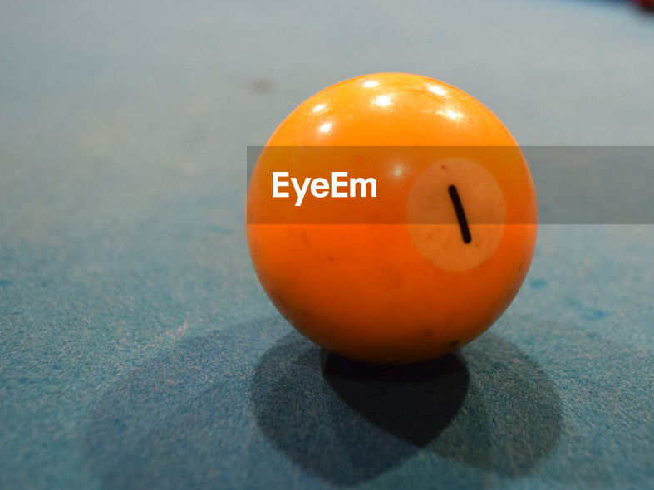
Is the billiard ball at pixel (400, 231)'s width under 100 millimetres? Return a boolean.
true
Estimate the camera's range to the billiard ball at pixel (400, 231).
8.8 inches or so.
